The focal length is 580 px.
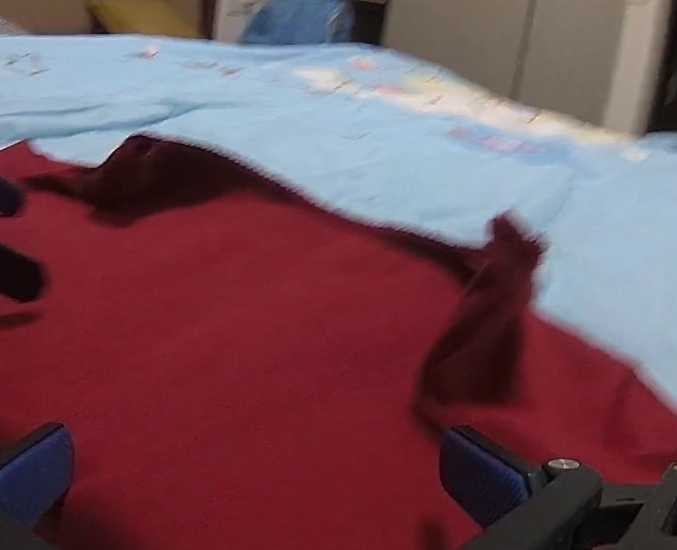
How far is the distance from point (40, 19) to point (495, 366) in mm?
2046

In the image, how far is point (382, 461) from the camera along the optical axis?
7.87 inches

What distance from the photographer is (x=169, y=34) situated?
1945 millimetres

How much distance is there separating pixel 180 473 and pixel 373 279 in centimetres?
16.5

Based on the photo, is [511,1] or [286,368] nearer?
[286,368]

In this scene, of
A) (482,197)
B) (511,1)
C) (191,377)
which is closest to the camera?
(191,377)

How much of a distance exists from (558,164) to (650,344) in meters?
0.542

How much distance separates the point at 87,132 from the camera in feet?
1.822

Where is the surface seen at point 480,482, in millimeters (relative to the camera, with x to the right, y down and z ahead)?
(30, 42, 111)

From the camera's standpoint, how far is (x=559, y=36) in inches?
104.11

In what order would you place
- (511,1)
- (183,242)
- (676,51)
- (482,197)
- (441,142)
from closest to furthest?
(183,242) < (482,197) < (441,142) < (511,1) < (676,51)

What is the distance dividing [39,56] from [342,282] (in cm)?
92.6

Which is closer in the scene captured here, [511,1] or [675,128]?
[511,1]

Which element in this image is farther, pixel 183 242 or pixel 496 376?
pixel 183 242

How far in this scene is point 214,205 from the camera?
0.359 m

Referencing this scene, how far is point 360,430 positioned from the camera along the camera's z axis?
0.697 ft

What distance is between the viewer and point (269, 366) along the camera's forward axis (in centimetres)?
23.4

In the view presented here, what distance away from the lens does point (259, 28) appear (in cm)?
289.0

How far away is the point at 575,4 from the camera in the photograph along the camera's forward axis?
254.8 cm

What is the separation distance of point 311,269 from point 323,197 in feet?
0.618

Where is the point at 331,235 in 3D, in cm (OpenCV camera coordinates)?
(-0.4, -2.4, 34.7)

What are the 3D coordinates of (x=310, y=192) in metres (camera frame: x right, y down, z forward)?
(-0.024, -0.072, 0.495)
